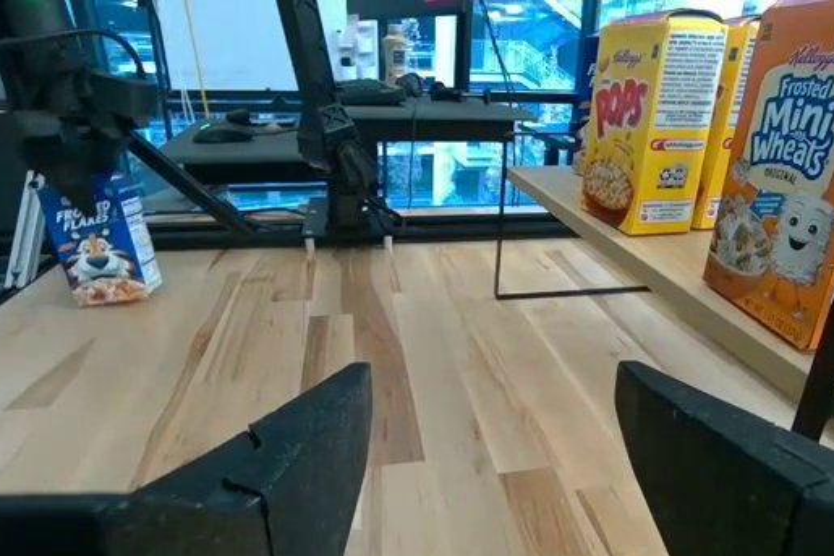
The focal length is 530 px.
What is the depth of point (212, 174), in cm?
102.8
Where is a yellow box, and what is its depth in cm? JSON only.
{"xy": [661, 49], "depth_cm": 28.2}
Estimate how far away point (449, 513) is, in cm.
31.0
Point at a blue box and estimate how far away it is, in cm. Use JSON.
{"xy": [104, 242], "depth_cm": 53.0}
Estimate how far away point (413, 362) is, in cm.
46.5
